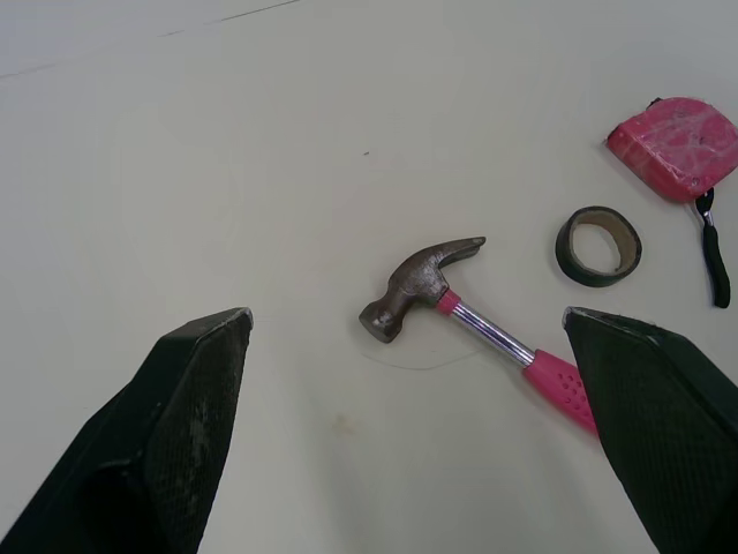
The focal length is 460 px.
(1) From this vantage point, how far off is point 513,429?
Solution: Somewhere near 21.4 cm.
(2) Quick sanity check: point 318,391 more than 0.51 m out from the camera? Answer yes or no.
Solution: no
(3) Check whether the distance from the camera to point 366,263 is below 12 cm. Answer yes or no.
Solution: no
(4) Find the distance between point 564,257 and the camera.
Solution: Close to 23.9 cm.
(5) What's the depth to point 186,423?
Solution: I'd estimate 6.7 cm.
